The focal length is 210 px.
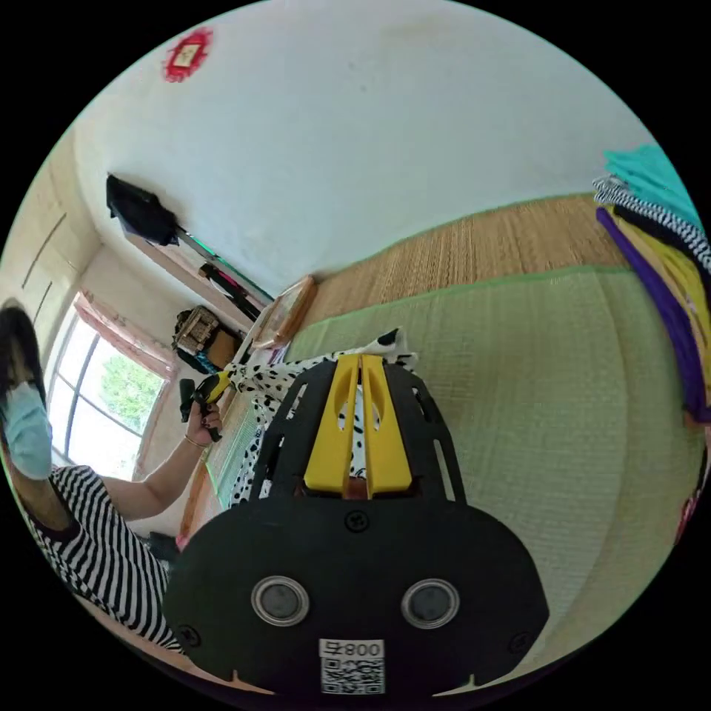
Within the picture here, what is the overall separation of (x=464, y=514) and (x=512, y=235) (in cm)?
49.8

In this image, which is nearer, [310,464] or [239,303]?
[310,464]

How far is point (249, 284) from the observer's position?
44.74 inches

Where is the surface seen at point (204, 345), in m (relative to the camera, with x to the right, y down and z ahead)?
(-1.736, -0.179, 1.939)

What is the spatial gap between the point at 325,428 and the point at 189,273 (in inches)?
91.26

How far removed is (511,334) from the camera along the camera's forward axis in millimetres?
250

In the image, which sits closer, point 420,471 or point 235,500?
point 420,471

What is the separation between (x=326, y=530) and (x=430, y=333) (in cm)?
35.4

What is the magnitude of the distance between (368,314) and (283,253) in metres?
0.606

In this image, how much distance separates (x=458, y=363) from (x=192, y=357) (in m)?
2.913

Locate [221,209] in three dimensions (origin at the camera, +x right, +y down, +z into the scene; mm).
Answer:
(-610, -672, 646)

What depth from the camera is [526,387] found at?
20.7 cm

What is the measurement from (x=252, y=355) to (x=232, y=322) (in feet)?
4.333

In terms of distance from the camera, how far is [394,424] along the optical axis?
0.078 m

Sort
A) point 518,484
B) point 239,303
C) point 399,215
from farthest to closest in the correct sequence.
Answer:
point 239,303 → point 399,215 → point 518,484

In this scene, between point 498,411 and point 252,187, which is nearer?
point 498,411

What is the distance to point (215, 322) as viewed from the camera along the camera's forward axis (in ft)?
6.319

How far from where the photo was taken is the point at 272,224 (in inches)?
26.86

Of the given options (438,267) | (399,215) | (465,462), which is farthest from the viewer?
(399,215)

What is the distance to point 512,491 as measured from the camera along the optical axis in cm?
16.5

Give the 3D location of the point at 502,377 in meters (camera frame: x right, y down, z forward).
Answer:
(0.193, 0.021, 0.236)

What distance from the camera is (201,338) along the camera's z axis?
183.6 centimetres

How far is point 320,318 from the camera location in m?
0.703
